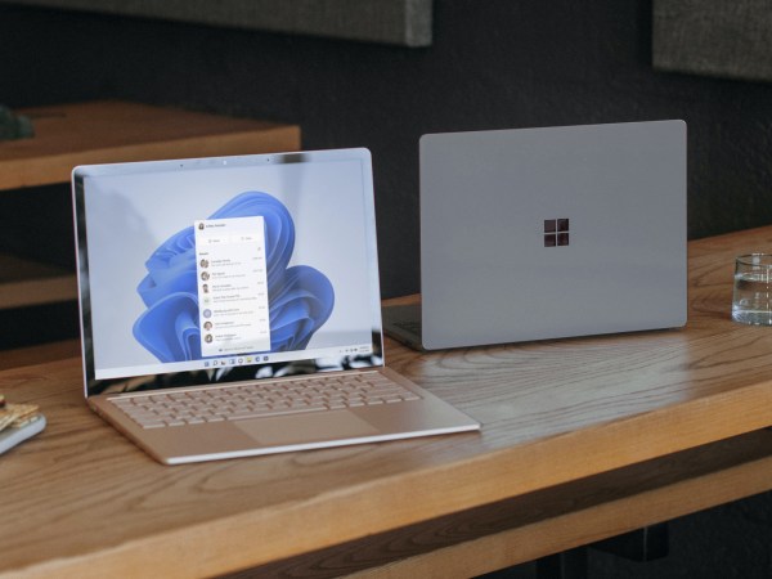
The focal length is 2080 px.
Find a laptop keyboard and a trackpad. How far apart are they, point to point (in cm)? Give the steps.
Laptop keyboard: pixel (263, 400), depth ~ 183.4 cm
Trackpad: pixel (306, 427), depth ~ 176.1 cm
Gap across the image ~ 4.6 cm
Depth gap = 183.4 - 176.1 = 7.3 cm
Straight-line distance = sqrt(gap across the image**2 + depth gap**2) = sqrt(4.6**2 + 7.3**2) = 8.6 cm
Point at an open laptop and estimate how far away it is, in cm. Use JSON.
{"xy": [238, 308], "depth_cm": 189.2}
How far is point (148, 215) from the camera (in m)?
1.874
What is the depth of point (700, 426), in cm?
182.8
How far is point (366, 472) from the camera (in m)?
1.674
